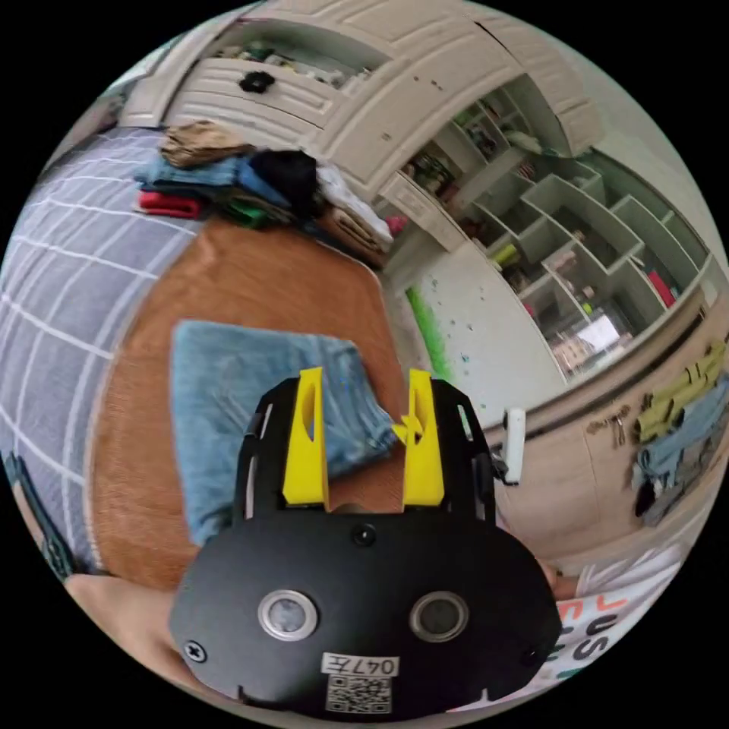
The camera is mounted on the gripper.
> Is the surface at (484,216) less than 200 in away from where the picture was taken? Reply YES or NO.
YES
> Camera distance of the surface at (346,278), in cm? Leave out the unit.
93.7
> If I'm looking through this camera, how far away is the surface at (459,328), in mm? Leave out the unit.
2007
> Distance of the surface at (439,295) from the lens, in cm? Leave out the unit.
226.6
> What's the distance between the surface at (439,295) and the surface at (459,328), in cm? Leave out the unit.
51.5
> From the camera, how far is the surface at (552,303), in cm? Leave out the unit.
158.2
